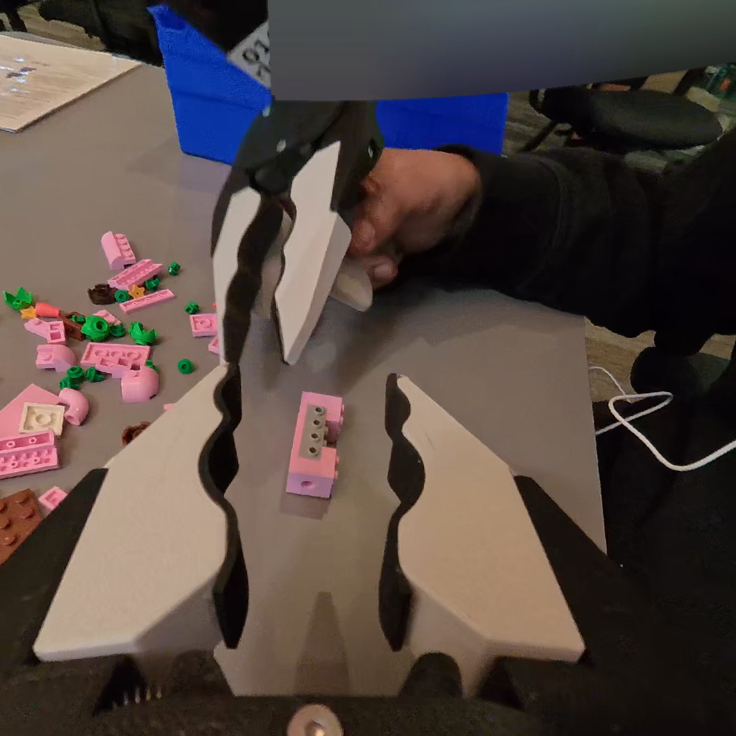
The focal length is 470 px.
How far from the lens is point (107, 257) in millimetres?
299

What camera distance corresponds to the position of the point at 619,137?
1.768 metres

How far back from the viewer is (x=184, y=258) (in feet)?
1.053

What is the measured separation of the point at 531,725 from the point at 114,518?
0.069m

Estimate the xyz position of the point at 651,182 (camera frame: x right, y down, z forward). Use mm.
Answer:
(179, -115, 338)

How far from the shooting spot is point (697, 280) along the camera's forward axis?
310 mm

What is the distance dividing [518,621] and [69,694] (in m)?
0.060

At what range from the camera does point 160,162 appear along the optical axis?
0.424 m

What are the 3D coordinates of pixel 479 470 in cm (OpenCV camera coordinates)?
(2.1, 2.1, 9.4)

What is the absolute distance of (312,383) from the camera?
0.256 meters

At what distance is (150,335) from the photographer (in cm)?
24.4

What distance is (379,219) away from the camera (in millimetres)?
260

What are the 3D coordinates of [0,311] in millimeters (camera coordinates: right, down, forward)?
(-208, -30, 247)

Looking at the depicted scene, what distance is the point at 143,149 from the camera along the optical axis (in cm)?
43.6
